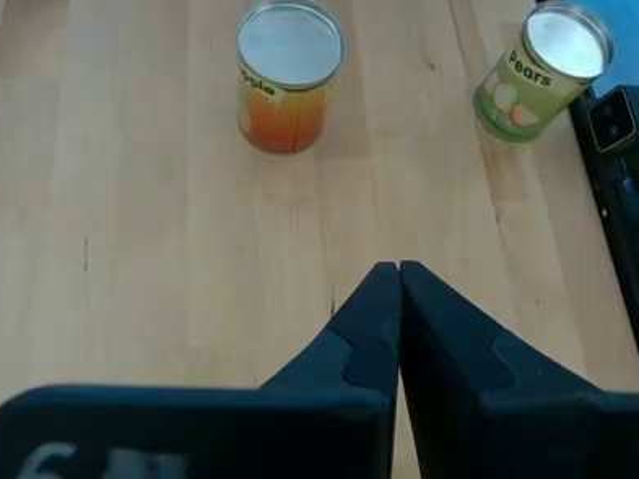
If this photo were mirrored left to right, would the green can located at <558, 57> end up on the left half?
=> yes
If the arm must stay on the far side of the green can located at <558, 57> from the orange can located at <291, 39>, which side of the green can located at <558, 57> should it be on, right or left?
=> right
